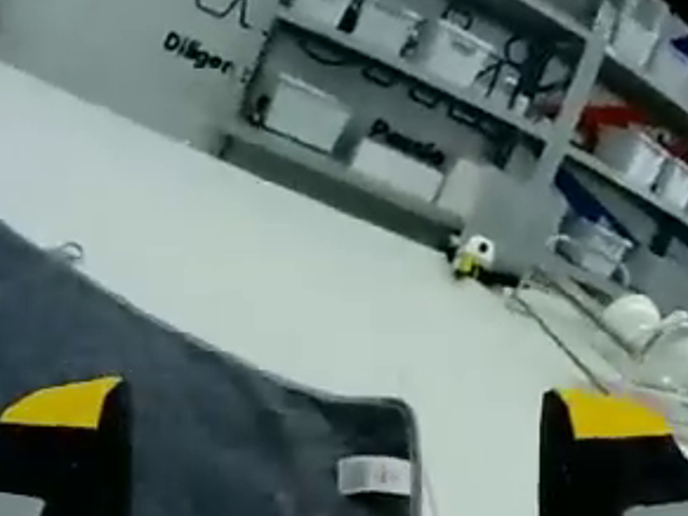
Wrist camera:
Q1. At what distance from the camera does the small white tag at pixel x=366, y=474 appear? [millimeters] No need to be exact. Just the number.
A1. 328

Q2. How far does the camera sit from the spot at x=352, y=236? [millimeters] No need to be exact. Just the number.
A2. 993

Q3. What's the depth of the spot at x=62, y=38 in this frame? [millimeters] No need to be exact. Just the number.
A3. 2392

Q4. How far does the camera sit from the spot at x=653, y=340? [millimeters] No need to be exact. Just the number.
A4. 583

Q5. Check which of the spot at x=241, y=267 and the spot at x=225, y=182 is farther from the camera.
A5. spot at x=225, y=182

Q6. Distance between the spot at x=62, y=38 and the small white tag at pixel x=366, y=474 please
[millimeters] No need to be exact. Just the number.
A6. 3001

